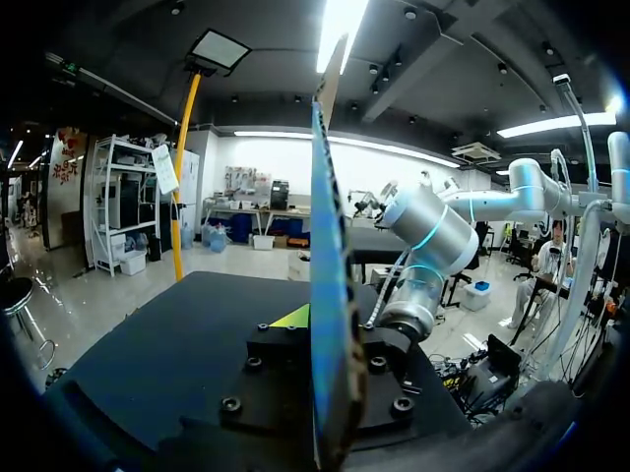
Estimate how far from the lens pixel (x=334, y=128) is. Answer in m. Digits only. 4.256
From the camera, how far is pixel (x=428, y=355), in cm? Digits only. 121.7
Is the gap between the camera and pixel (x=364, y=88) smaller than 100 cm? No
